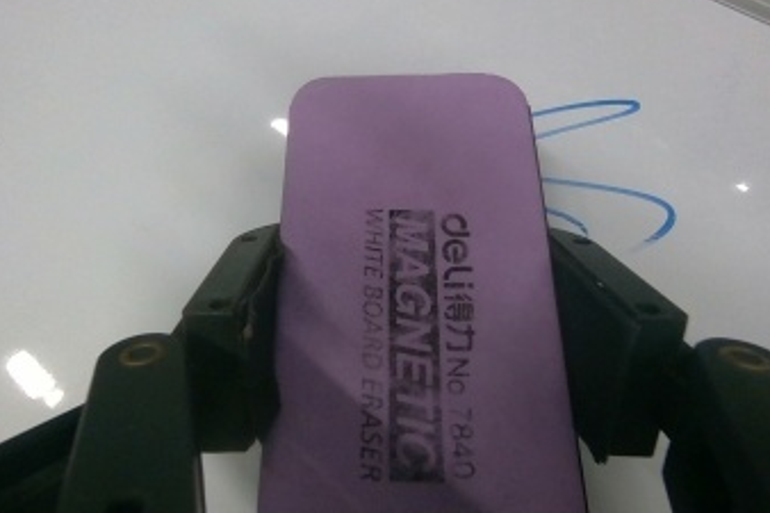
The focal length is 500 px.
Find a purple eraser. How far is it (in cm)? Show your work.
Position in the image: (422, 427)
Endpoints: (281, 294), (552, 294)
Span in pixels = 552 − 281 = 271 px
Physical span ≈ 4.3 cm
Depth = focal length × physical span ÷ span in pixels = 500 × 4.3 ÷ 271 = 7.9 cm
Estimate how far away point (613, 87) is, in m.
0.14
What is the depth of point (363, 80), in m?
0.09
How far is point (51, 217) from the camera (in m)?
0.13
